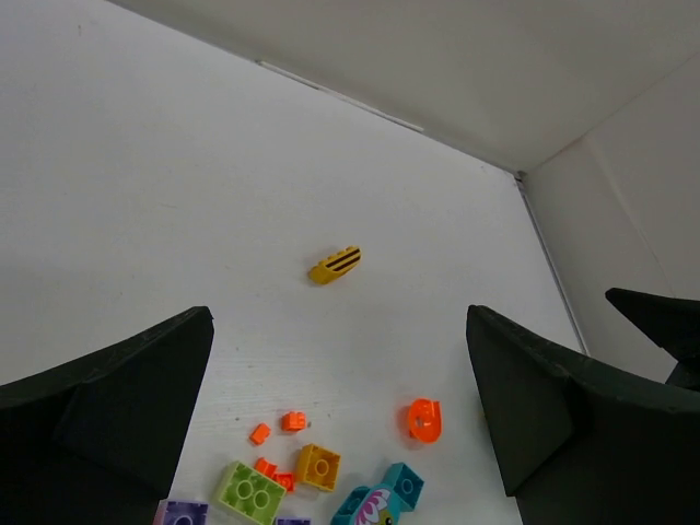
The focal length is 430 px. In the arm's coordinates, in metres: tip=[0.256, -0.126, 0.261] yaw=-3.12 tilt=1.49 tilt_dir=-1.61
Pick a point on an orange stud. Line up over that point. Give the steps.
Orange stud: at (423, 412)
Spot straight below the gripper: (165, 443)
Offset right in the image ≈ 0.257 m
Offset up in the image ≈ 0.054 m
Image right, in the arm's axes = (cos(yaw), sin(yaw)) = (cos(-3.12), sin(-3.12)) = (-1.000, -0.022)
Image up, in the arm's axes = (-sin(yaw), cos(yaw)) = (0.022, -1.000)
Move = offset right * image right + offset up * image up = 0.257 * (-1.000, -0.022) + 0.054 * (0.022, -1.000) = (-0.256, -0.060) m
Target = tip + move = (0.256, -0.126) + (-0.256, -0.060) = (0.000, -0.186) m
Distance to move = sqrt((-0.256)^2 + (-0.060)^2) = 0.263 m
Lined up to begin with (within 0.02 m)? 0.263 >= 0.02, so no
